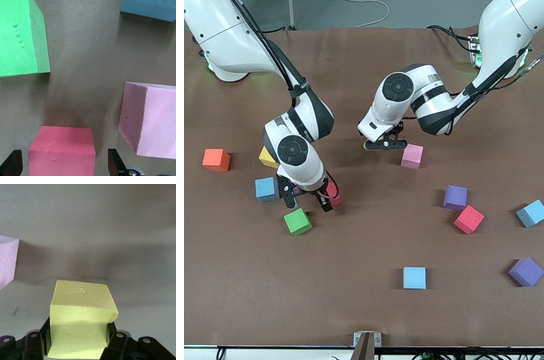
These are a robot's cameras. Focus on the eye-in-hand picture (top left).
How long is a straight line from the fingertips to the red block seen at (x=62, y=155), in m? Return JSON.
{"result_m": 0.036}

